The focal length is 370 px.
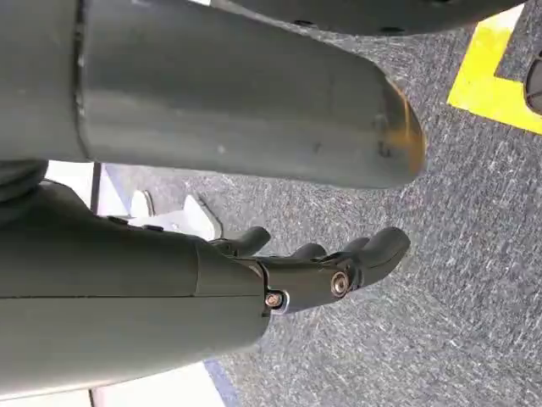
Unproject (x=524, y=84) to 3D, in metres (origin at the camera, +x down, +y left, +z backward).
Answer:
(-0.139, -0.295, -0.399)

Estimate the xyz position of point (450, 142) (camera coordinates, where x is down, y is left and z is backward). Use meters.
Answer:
(-0.084, -0.247, -0.484)

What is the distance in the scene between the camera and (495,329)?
0.433 metres

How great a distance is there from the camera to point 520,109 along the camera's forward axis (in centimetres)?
41.2

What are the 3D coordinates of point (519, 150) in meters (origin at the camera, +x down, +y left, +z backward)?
(-0.064, -0.298, -0.412)

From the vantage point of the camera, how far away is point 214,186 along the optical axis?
1062 millimetres

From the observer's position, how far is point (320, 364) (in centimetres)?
70.5

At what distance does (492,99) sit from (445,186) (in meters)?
0.125

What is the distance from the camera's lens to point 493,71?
0.437 metres

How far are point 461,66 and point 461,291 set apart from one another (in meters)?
0.303

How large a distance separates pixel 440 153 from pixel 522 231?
14.9cm

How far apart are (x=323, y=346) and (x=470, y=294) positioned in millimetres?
325

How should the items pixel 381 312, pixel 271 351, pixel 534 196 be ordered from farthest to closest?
pixel 271 351, pixel 381 312, pixel 534 196

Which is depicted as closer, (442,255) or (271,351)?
(442,255)

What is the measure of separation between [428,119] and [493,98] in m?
0.092

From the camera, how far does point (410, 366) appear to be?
0.537 meters

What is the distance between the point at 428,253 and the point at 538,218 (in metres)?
0.152

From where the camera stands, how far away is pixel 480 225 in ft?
1.475

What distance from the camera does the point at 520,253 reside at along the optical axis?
1.347ft

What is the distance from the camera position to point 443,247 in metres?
0.492

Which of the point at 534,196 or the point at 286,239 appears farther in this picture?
the point at 286,239

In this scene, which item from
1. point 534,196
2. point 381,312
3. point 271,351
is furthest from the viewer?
point 271,351
